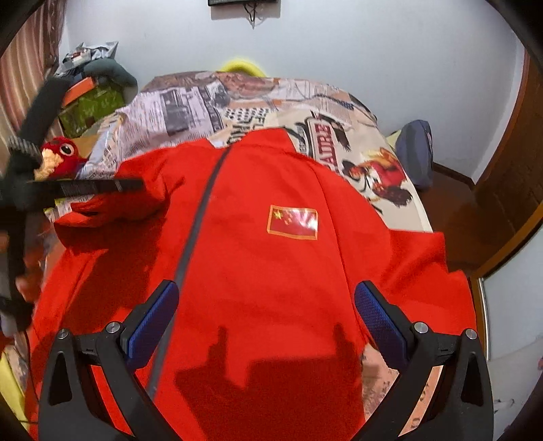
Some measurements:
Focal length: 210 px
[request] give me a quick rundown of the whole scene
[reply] A red jacket with a dark zip line is spread out over a black, white and grey printed cover. A dark gripper reaches in at the left, and two dark rounded shapes stick up at the bottom. Behind it are a pale wall, some piled items at the upper left and a brown wooden frame on the right.
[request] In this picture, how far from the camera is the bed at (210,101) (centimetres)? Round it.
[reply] 47
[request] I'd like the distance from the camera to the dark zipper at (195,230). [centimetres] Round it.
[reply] 23
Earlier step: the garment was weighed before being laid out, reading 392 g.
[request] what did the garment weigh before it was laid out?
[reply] It weighed 392 g.
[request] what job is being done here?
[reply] Handling or folding a red jacket
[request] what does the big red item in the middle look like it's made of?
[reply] It looks like a soft woven or knit fabric.
